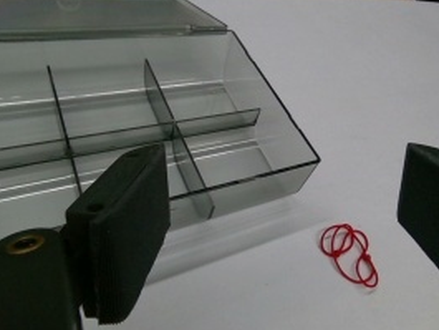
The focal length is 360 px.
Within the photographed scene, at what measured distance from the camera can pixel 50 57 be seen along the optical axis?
9.05 inches

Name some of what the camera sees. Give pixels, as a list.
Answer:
- box (100,131)

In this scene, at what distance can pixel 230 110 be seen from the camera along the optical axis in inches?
10.53

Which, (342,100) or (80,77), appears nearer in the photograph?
(80,77)

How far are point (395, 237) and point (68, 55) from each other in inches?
9.37

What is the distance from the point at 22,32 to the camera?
0.697 ft

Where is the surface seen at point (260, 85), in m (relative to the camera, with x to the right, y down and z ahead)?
(0.027, -0.052, 0.233)

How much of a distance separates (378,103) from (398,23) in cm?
17.7

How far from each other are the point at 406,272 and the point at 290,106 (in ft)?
0.479

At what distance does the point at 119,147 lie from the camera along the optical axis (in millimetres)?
220

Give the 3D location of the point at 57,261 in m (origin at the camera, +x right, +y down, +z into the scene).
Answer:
(-0.027, 0.016, 0.064)

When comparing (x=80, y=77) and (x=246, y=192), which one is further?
(x=80, y=77)

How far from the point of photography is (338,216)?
0.227m

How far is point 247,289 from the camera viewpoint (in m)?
0.188

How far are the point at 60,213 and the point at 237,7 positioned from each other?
26.0 cm

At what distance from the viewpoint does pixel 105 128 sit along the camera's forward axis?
0.774 ft

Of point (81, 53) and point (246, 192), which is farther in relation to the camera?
point (81, 53)

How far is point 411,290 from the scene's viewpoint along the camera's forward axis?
0.670ft
